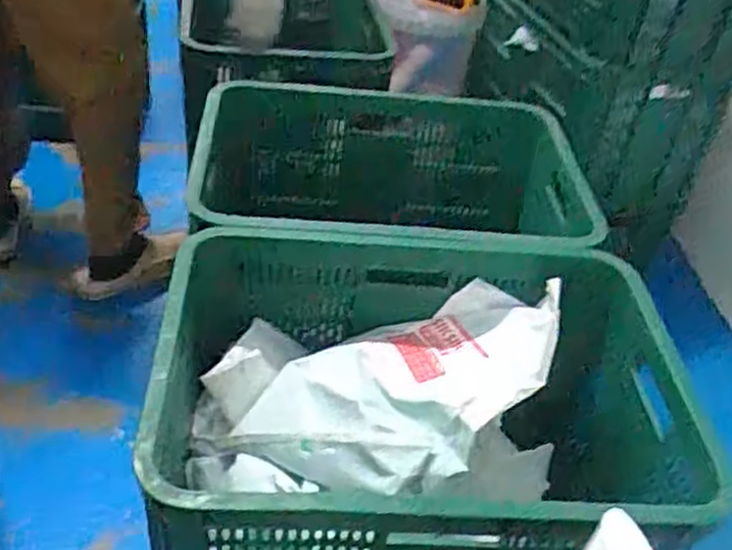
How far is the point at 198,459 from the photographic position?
0.82 meters

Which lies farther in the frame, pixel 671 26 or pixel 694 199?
pixel 694 199

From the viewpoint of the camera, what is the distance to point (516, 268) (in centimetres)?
92.1

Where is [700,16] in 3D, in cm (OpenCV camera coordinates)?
(60.4, -46.5, 137.5)

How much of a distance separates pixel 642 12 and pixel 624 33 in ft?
0.14

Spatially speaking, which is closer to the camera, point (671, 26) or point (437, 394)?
point (437, 394)

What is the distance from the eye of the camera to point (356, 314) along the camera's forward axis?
0.93 metres

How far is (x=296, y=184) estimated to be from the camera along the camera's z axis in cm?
134.8

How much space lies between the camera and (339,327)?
933 mm

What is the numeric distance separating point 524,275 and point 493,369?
139 mm

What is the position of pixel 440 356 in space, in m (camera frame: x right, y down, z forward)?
(0.086, 0.094, 0.882)

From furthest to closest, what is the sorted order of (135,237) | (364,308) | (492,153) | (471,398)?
(135,237)
(492,153)
(364,308)
(471,398)

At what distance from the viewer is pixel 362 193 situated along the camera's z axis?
1318 mm

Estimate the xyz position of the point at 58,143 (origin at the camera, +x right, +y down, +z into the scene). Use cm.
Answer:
(-72.0, -30.7, 178.6)

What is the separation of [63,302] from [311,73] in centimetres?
70.0

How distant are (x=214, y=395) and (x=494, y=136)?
2.111ft

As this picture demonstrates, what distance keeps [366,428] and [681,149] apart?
1074 millimetres

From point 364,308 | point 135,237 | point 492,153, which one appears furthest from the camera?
point 135,237

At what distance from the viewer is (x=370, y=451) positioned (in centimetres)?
76.4

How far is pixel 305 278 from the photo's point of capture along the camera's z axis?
899 millimetres

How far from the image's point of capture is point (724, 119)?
59.41 inches

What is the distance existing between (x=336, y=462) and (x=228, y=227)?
28.2 centimetres

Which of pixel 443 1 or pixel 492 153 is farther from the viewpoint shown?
pixel 443 1
